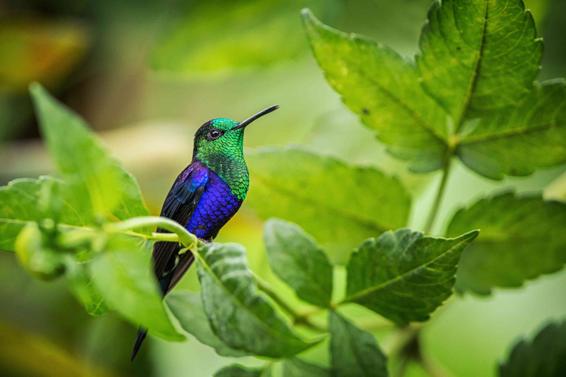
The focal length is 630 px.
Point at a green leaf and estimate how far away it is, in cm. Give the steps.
Location: (326, 197)
Endpoints: (250, 173), (406, 222)
Size in the image = sqrt((406 - 250)**2 + (222 - 173)**2) = 164 px
Real size ~ 6.8 cm
Distance from the camera = focal length * real size / size in the image = 630 * 6.8 / 164 = 26.1 cm
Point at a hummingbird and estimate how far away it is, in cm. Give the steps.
Location: (203, 197)
Endpoints: (133, 358), (269, 107)
Size in the image = sqrt((269 - 133)**2 + (358 - 107)**2) = 285 px
Real size ~ 9.5 cm
Distance from the camera = focal length * real size / size in the image = 630 * 9.5 / 285 = 21.0 cm
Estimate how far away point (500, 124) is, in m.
0.241
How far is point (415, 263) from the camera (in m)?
0.201
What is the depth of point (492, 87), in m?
0.223
